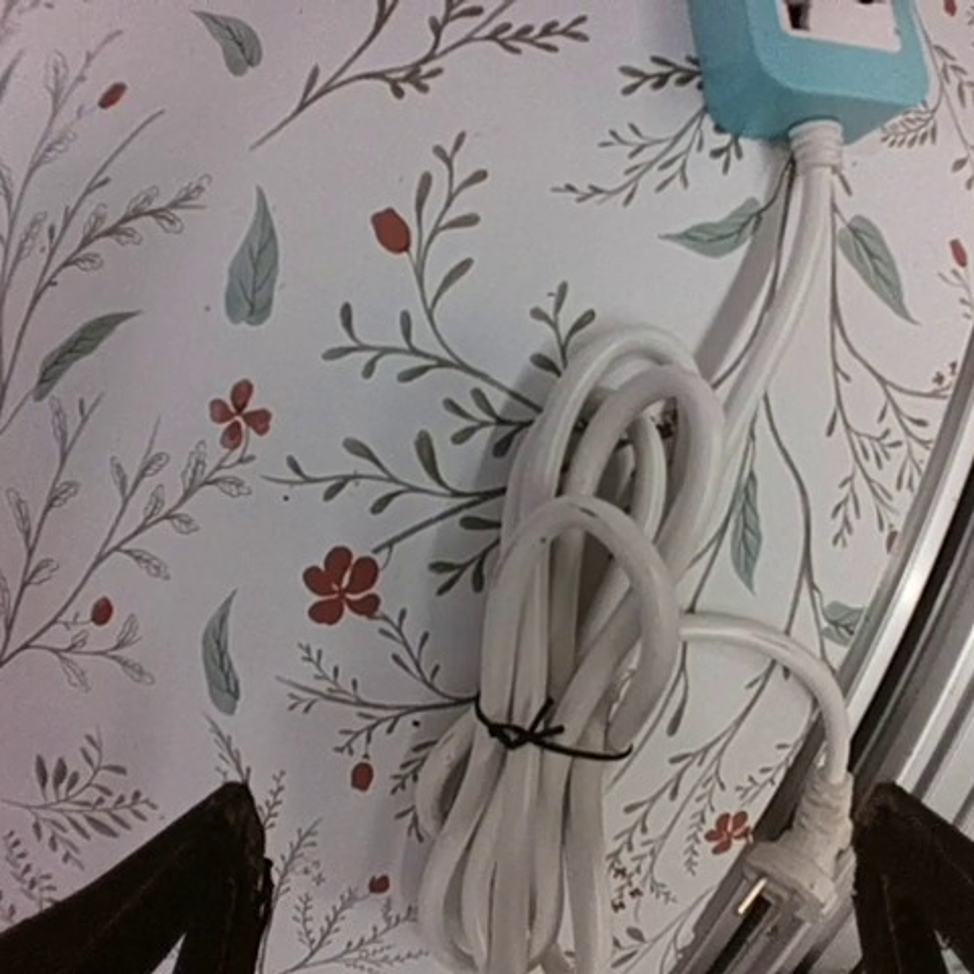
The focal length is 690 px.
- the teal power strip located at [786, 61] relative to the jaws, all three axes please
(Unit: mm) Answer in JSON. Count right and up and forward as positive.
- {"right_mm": 49, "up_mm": 116, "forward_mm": 90}
